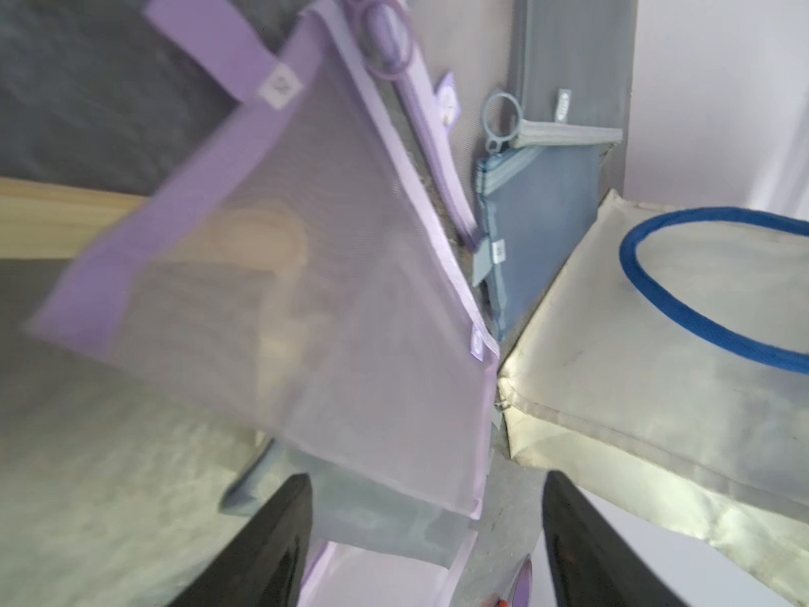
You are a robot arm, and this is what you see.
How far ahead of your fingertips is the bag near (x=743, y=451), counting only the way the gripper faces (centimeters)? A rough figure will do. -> Roughly 9 centimeters.
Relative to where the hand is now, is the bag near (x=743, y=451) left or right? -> Right.
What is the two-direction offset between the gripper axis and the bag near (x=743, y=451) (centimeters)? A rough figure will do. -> Right: 21 centimeters, down: 9 centimeters.
